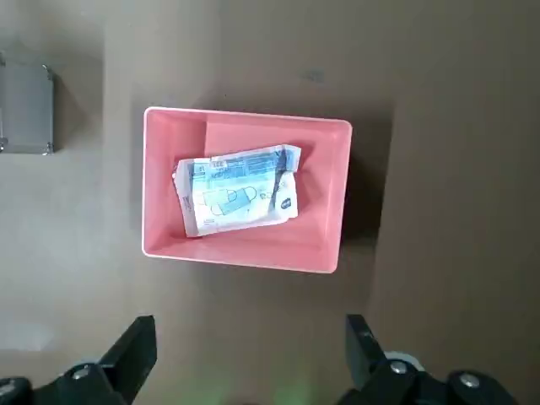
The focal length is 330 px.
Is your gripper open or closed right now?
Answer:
My gripper is open.
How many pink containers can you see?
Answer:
I can see one pink container.
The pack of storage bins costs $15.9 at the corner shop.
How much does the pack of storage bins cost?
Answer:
The pack of storage bins costs $15.9.
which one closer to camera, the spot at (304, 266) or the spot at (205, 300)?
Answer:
The spot at (304, 266).
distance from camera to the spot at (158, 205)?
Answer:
I'd say 56.9 centimeters.
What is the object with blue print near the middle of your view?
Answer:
A white and blue plastic packet
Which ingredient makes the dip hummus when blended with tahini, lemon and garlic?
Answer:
Chickpeas
